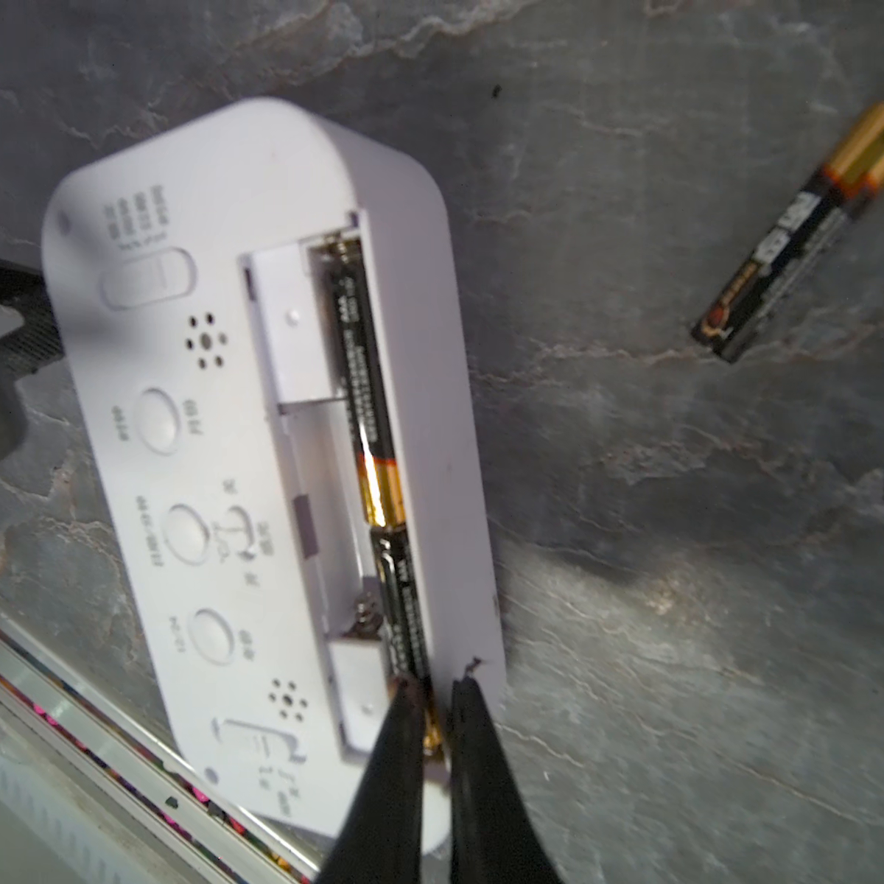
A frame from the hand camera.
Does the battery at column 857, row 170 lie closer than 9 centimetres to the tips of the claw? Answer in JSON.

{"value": false}

